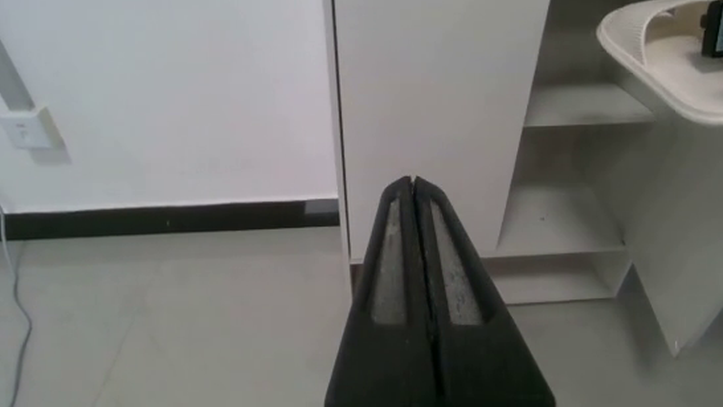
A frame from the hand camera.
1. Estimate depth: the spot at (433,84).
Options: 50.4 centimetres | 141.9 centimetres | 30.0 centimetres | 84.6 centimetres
50.4 centimetres
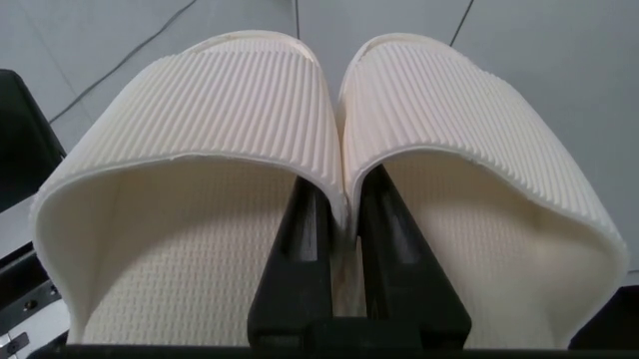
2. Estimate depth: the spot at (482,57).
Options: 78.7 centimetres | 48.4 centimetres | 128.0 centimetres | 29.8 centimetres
48.4 centimetres
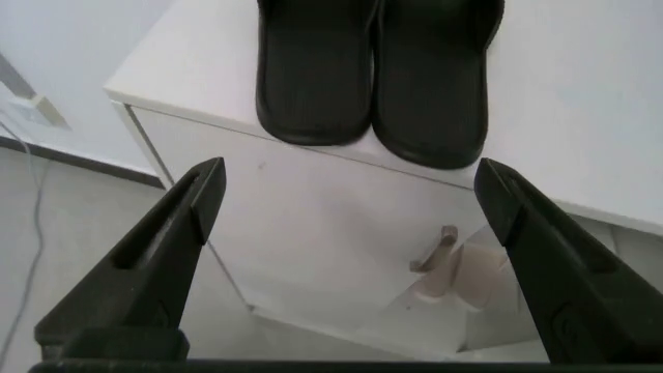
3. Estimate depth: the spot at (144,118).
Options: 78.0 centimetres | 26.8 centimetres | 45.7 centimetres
26.8 centimetres
